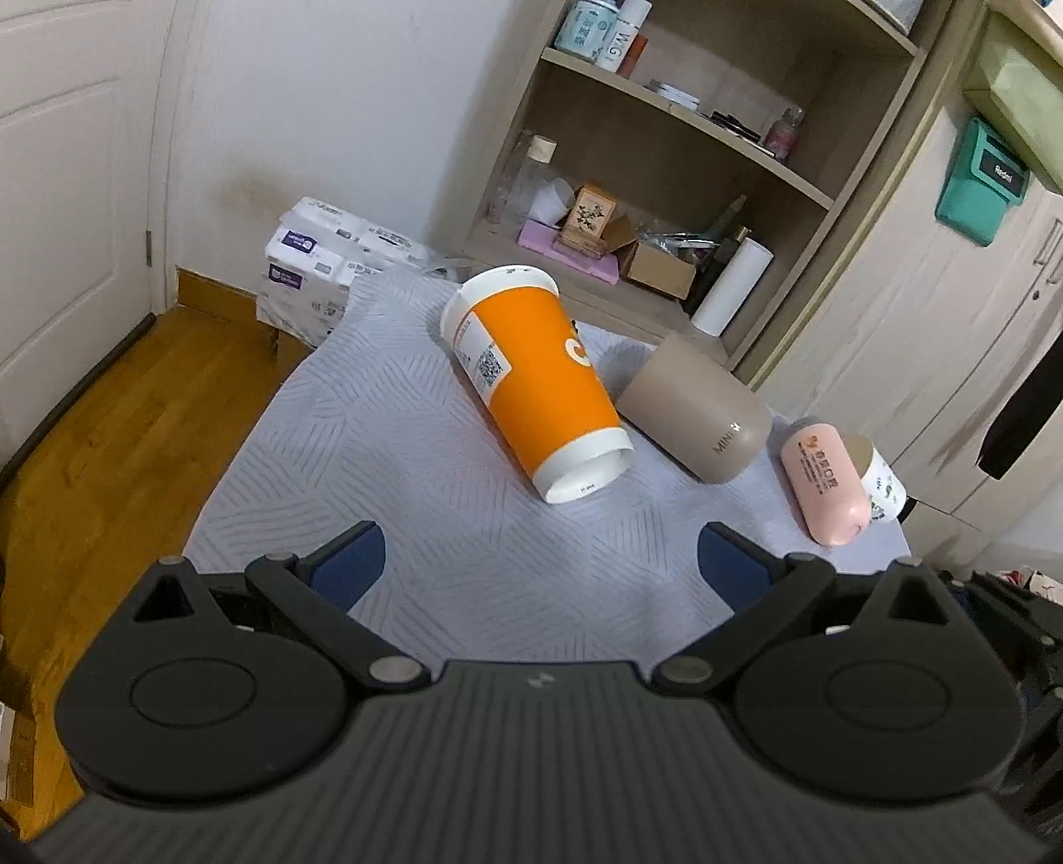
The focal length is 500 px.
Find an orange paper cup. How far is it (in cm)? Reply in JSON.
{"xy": [537, 389], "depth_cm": 27.7}
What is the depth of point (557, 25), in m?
0.508
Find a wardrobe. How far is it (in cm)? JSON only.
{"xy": [929, 300], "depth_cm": 58.8}
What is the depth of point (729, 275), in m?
0.757
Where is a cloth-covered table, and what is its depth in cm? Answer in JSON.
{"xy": [398, 466], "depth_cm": 26.6}
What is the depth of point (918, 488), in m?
0.845
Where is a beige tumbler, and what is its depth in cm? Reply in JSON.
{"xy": [693, 416], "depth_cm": 33.5}
